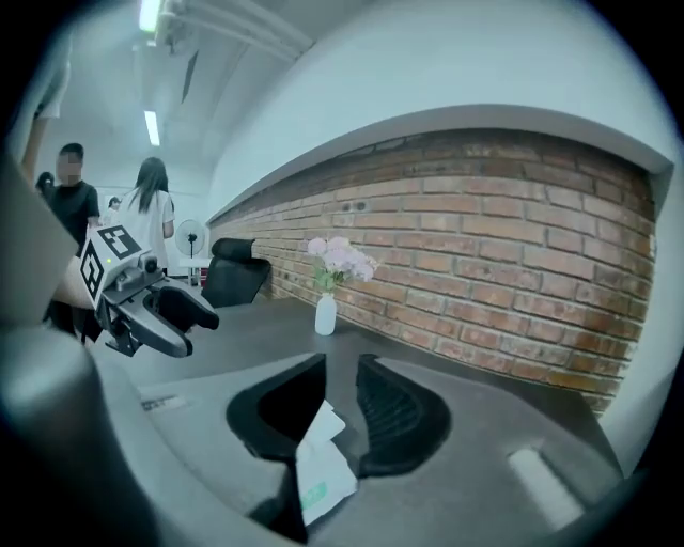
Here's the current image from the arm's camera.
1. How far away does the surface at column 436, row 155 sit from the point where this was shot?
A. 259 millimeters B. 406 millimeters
B. 406 millimeters
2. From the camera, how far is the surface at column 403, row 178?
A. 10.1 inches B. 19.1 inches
B. 19.1 inches
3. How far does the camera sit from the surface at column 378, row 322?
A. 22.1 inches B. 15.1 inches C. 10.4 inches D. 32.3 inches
A. 22.1 inches
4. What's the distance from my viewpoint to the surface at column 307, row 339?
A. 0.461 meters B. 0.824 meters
A. 0.461 meters
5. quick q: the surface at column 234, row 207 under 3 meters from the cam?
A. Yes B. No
A. Yes
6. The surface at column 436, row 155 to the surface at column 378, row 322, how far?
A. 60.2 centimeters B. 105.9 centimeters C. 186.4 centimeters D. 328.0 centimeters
A. 60.2 centimeters
